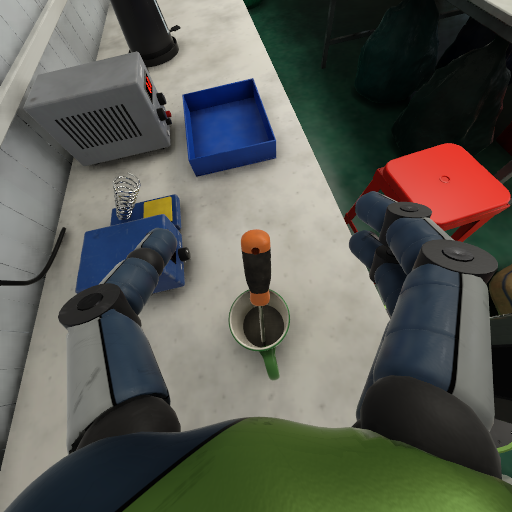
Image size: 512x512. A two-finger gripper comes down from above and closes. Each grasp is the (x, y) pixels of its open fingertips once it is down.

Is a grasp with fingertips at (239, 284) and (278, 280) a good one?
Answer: No

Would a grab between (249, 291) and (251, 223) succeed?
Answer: Yes

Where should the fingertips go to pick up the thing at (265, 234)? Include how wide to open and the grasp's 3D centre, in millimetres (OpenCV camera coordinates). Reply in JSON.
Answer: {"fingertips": [[241, 282], [269, 228]], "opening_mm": 74, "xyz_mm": [0, -2, 246]}

